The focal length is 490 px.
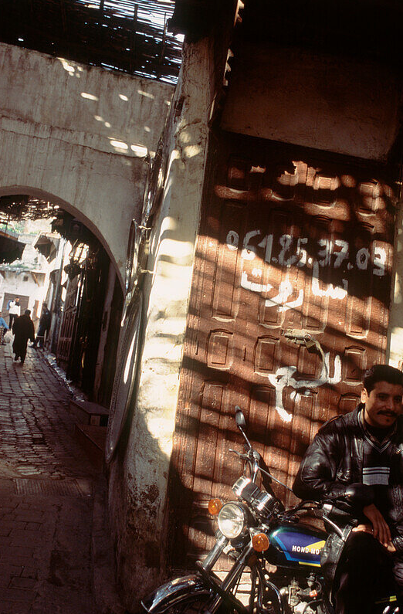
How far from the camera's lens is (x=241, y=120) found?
161 inches

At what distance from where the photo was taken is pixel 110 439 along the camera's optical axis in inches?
216

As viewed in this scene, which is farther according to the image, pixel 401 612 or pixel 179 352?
pixel 179 352

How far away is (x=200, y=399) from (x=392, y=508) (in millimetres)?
1585

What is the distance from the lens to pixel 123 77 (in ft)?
19.6

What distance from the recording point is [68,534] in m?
4.61

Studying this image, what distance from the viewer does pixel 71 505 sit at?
536 centimetres

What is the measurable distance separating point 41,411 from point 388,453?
31.2ft

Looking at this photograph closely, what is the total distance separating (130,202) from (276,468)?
3.48 metres

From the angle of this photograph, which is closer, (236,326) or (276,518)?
(276,518)

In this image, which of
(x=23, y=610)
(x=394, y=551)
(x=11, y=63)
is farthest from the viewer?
(x=11, y=63)

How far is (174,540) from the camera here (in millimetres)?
3611

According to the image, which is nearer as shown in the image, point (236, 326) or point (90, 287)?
point (236, 326)

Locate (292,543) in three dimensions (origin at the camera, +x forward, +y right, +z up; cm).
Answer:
(271, 52, -134)

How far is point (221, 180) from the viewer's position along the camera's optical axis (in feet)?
13.2

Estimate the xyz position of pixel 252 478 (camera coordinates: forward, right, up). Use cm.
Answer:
(282, 30, -100)

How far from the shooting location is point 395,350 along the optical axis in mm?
4050

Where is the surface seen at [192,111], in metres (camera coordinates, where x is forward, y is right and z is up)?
(4.02, -0.07, 1.61)

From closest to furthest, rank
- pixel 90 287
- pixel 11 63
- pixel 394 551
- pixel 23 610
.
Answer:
pixel 394 551
pixel 23 610
pixel 11 63
pixel 90 287

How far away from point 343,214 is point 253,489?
247 cm

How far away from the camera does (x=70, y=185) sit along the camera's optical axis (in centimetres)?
564

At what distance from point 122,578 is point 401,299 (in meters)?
3.13

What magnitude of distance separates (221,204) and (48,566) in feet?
10.7
